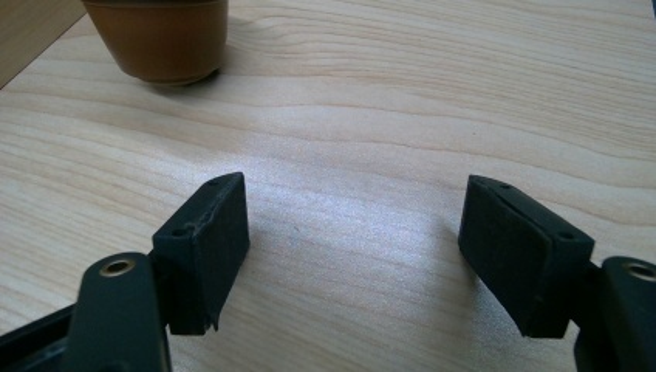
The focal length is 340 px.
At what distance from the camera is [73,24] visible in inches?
6.04

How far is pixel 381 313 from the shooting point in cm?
9.5

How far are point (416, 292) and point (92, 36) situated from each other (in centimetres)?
17.3

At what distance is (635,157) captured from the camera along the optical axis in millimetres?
121

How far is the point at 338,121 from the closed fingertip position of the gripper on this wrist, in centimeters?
3.5

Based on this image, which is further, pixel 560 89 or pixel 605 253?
pixel 560 89

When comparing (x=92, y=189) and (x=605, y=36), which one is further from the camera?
(x=605, y=36)

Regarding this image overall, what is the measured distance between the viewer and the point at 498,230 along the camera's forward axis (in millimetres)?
77

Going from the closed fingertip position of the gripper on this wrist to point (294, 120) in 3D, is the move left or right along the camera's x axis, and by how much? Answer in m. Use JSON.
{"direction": "left", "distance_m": 0.021}

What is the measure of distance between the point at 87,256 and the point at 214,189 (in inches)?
2.32

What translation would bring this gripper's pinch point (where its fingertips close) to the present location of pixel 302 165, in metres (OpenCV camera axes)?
(-0.018, -0.014, 0.006)

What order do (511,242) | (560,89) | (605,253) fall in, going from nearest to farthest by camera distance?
(511,242), (605,253), (560,89)

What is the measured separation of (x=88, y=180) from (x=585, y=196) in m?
0.170

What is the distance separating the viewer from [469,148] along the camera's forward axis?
12.2cm

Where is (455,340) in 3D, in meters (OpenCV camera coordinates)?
(0.035, 0.042, 0.092)

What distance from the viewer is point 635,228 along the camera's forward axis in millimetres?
108

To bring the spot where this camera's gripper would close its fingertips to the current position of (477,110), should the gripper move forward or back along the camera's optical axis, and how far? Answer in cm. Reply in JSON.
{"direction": "forward", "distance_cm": 1.8}

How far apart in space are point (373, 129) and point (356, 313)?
0.066m

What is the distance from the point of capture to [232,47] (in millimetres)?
147

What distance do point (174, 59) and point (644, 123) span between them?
17.6 centimetres

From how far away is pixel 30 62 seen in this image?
0.464 ft

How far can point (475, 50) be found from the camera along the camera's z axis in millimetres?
147

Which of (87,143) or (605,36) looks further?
(605,36)

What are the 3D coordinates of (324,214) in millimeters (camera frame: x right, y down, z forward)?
(-1, 9, 109)

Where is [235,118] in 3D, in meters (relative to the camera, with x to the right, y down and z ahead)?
(-0.035, -0.026, 0.128)

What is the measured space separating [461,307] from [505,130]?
6.9 cm

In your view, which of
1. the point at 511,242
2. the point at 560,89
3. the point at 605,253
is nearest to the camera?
the point at 511,242
